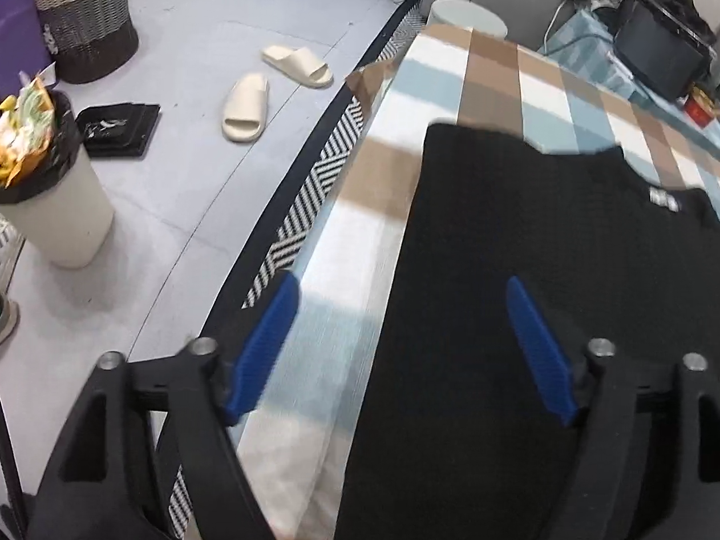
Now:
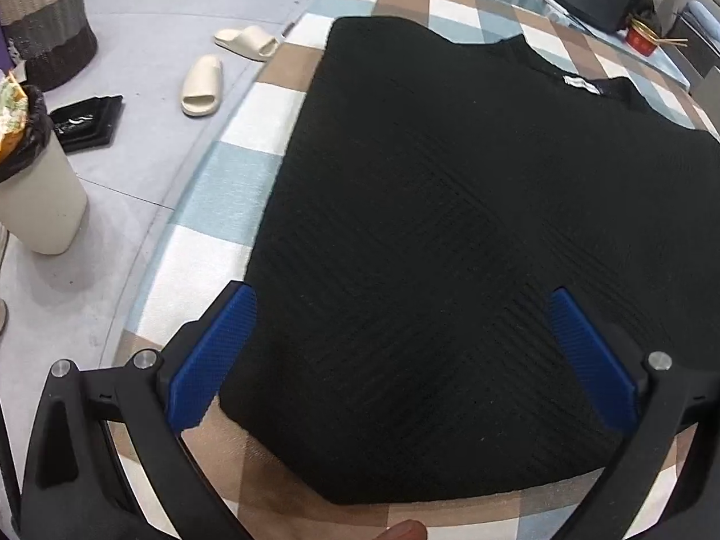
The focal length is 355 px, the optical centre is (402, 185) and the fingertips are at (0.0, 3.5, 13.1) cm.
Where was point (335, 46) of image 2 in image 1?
[432, 161]
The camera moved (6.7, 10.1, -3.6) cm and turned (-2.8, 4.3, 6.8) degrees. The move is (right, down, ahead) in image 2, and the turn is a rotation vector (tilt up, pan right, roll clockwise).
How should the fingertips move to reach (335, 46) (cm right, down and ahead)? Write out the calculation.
Match in image 1: (432, 161)
Lens distortion: too large to triangulate
Estimated depth ≈ 29.4 cm
Right of the camera ≈ -6.0 cm
Down from the camera ≈ -12.4 cm
From the fingertips = (right, down, depth) − fingertips = (-6.0, -12.4, 29.4) − (0.0, 3.5, 13.1) = (-6.0, -15.9, 16.3) cm
Between the fingers? no
